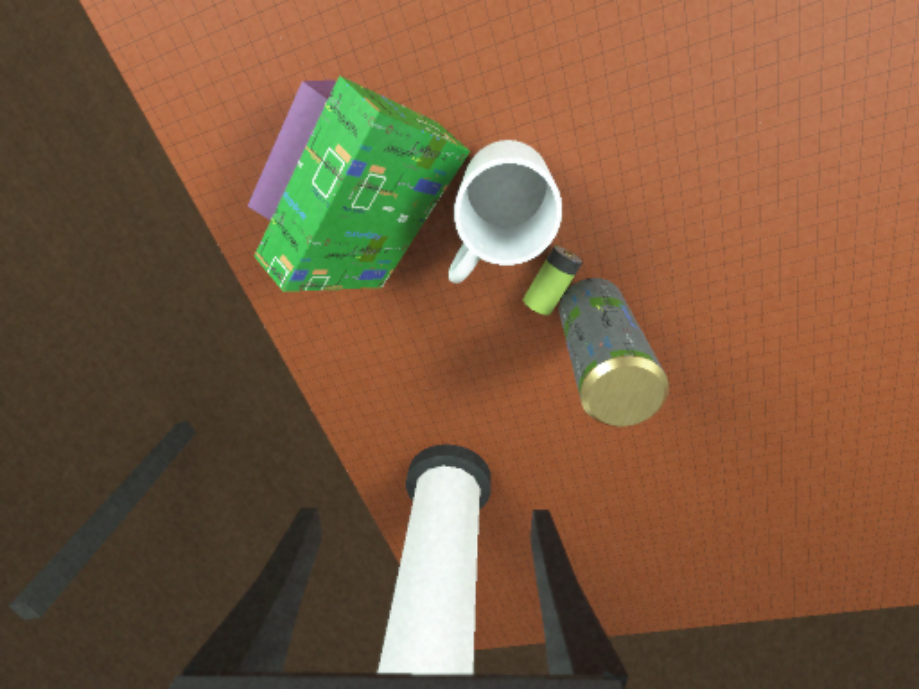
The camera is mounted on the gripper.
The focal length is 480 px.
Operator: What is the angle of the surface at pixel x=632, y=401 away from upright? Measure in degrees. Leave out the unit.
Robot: 90
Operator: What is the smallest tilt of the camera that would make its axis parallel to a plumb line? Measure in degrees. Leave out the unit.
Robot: 30
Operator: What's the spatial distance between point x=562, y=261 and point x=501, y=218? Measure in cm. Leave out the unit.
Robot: 5.8
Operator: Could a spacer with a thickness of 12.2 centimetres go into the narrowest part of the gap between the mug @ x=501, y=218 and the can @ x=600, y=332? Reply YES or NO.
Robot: NO
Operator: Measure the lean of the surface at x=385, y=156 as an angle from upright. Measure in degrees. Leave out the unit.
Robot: 33
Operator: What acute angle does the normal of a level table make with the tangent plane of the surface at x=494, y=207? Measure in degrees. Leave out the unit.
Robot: 90
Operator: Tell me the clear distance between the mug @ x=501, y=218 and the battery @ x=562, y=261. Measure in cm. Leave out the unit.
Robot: 2.5
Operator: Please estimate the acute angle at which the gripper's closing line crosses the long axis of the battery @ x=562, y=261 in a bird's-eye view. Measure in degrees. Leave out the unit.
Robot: 66
